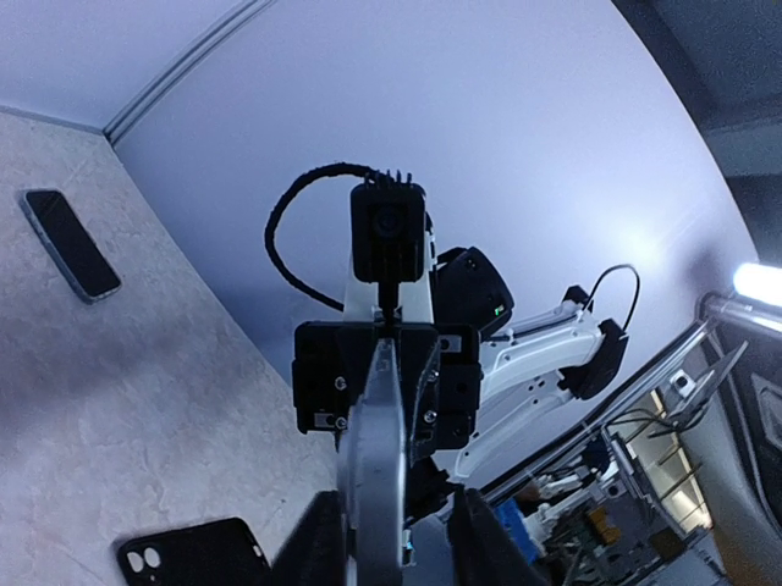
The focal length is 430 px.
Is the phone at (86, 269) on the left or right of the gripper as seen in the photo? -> left
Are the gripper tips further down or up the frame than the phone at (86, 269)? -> down
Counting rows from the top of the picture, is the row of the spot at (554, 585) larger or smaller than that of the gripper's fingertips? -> larger
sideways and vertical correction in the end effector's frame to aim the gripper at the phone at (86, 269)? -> 32.6 centimeters to the left and 5.6 centimeters down
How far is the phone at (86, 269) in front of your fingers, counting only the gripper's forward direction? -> approx. 29.2 centimeters
